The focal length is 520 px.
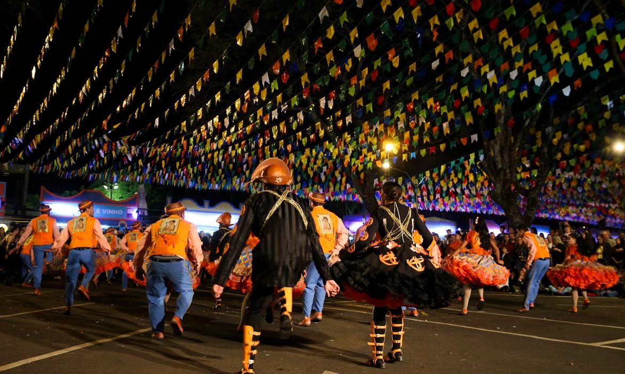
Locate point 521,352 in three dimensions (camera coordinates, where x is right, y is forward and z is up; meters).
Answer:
(2.56, 6.32, -2.03)

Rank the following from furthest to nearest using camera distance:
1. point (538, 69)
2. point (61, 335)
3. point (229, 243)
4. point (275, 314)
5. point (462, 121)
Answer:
point (462, 121), point (538, 69), point (275, 314), point (61, 335), point (229, 243)

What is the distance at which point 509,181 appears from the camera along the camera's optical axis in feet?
60.2

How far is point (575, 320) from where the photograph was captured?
9789mm

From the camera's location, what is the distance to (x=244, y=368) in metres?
4.58

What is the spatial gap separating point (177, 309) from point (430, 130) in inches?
634

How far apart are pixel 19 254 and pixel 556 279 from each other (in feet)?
51.3

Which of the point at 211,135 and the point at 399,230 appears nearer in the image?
the point at 399,230

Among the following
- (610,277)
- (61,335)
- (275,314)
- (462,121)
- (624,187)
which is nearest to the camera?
(61,335)

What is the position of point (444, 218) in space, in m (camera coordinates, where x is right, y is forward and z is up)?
(15.37, 59.97, -3.63)

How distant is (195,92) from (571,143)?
2014cm

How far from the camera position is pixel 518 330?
27.3 feet

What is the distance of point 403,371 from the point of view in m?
5.24

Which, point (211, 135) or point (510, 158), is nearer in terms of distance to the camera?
point (510, 158)

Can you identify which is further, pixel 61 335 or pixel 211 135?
pixel 211 135

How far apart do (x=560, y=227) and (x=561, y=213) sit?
30362mm

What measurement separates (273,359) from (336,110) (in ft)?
52.1

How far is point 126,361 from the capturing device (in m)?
5.41

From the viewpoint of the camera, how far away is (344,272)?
213 inches

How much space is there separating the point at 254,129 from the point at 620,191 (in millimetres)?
22995

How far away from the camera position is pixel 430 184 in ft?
105

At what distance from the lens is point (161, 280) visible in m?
6.86

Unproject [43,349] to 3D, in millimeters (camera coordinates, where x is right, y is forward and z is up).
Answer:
(-3127, 5996, -1885)
